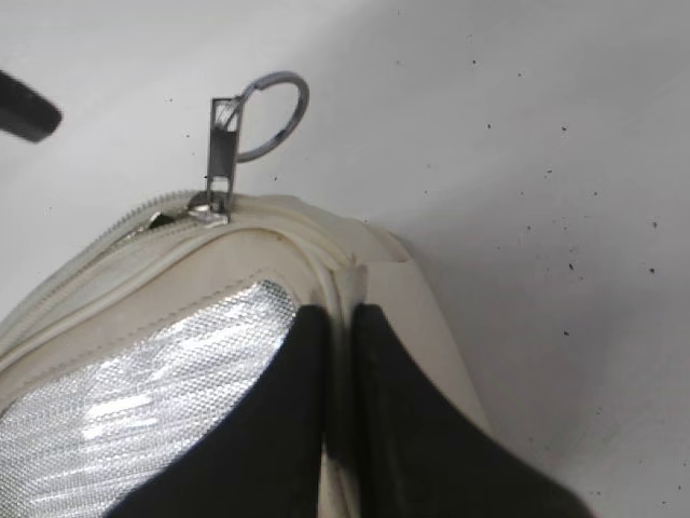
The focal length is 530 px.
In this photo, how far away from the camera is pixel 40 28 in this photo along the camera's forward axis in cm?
29.2

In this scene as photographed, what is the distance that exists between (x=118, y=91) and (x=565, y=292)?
239 millimetres

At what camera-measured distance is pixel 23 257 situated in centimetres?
29.4

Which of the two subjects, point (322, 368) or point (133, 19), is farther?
point (133, 19)

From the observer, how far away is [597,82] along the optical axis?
0.708ft

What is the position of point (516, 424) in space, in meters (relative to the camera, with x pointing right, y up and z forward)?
(0.071, -0.077, 0.221)

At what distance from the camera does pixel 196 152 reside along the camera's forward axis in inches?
10.42

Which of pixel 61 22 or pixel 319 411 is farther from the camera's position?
pixel 61 22

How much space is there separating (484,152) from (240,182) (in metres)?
0.116

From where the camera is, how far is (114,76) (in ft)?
0.913

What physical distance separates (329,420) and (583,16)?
0.197 m

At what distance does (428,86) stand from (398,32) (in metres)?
0.029

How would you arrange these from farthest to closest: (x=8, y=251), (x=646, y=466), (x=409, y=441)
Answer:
(x=8, y=251) → (x=646, y=466) → (x=409, y=441)

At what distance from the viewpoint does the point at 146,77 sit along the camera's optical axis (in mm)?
273

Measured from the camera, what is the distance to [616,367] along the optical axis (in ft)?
0.696

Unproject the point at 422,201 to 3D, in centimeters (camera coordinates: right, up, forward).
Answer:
(3.3, 1.7, 23.4)

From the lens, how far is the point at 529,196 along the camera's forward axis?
22.2cm
